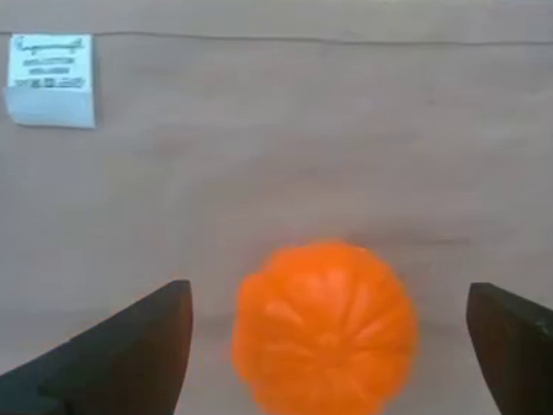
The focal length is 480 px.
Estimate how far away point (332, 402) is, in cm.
11.5
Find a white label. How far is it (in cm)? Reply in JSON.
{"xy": [50, 79], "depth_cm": 14.4}
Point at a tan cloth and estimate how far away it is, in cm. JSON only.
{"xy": [265, 141], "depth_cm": 15.1}
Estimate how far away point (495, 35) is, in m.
0.153
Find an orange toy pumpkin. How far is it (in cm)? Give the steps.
Location: (325, 331)
Edge pixels: (232, 336), (418, 336)
Span in the image = 418 − 232 = 186 px
Real span ≈ 4.8 cm
Distance from the camera = focal length × real span ÷ span in the image = 480 × 4.8 ÷ 186 = 12.4 cm
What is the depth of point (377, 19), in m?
0.151
